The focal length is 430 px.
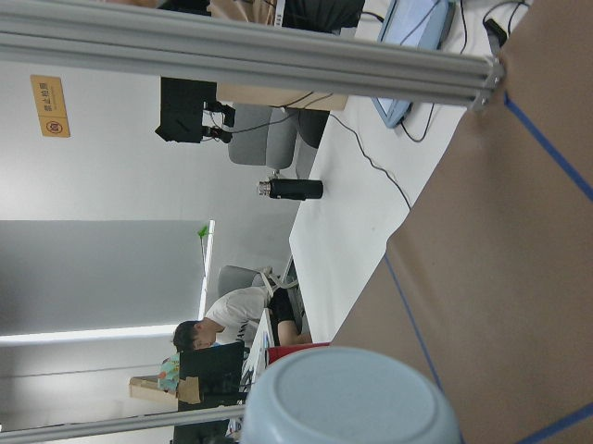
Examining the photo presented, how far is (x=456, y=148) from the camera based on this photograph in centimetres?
67.2

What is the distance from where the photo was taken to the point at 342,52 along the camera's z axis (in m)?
0.500

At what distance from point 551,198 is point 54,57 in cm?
57.4

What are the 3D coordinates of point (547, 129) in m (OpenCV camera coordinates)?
(0.299, -0.109, 0.513)

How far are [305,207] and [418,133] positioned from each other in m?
0.782

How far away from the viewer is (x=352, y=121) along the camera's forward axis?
1278 mm

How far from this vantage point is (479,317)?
623 millimetres

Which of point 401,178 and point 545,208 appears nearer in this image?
point 545,208

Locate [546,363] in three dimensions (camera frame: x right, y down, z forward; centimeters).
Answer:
(29.9, 17.3, 51.3)

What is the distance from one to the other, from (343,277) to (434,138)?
1.912 feet

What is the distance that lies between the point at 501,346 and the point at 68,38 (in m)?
0.638

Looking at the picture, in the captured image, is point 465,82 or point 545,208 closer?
point 545,208

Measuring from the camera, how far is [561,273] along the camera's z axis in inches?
19.47

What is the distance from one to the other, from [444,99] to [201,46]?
1.062 ft

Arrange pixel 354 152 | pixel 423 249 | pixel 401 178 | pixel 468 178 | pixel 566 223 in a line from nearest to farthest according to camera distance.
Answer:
pixel 566 223
pixel 468 178
pixel 423 249
pixel 401 178
pixel 354 152

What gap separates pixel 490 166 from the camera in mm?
601

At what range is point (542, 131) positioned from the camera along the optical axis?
1.703ft

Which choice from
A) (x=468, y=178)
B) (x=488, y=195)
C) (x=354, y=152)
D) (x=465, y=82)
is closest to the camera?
(x=465, y=82)

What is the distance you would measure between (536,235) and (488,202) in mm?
92

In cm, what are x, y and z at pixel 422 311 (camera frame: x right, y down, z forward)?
(22.2, 16.1, 75.7)

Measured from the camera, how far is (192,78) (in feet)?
1.579

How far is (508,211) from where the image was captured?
572mm
